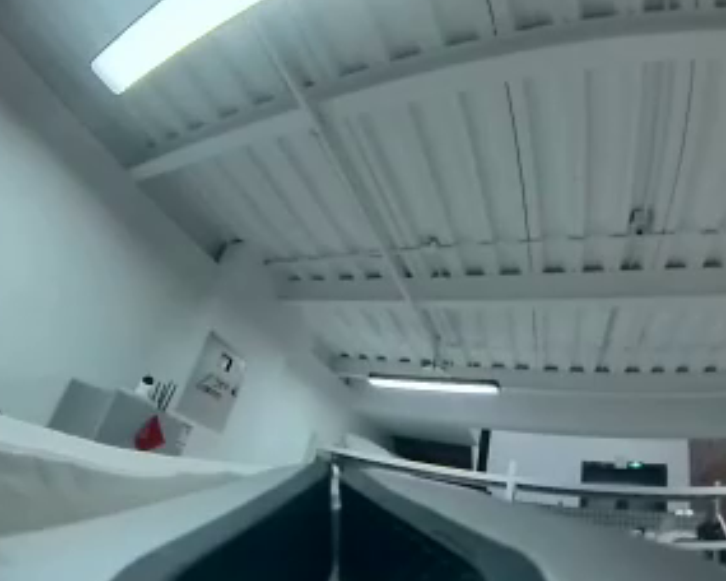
So how far away from us is the surface at (528, 304) in this picture in meters? No need to be exact. Just the number. 2.3
So how far away from us is the surface at (230, 177) in this picture in meters? No need to be exact. Just the number. 2.2
So how far away from us is the surface at (110, 179) in this picture in meters? No need to be exact. Just the number. 2.0
So how far away from us is the surface at (510, 243) in this picture in meters? No need to be exact. Just the number. 2.1
So how far away from us is the surface at (638, 279) in this picture in meters? No need to be exact. Just the number. 2.0
So how far away from us is the surface at (355, 266) in this picture in meters? No need to be exact. Just the number. 2.7
dist the surface at (638, 279) to the surface at (528, 304) in meters? No need to be exact. Just the number. 0.7
